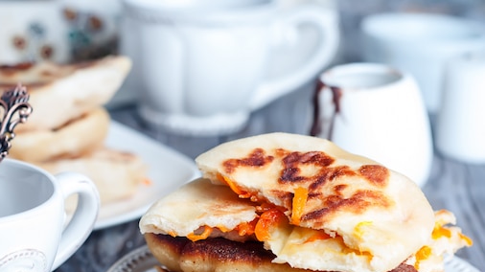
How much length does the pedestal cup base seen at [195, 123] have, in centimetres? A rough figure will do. 7 cm
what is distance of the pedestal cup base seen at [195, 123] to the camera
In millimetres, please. 816 mm
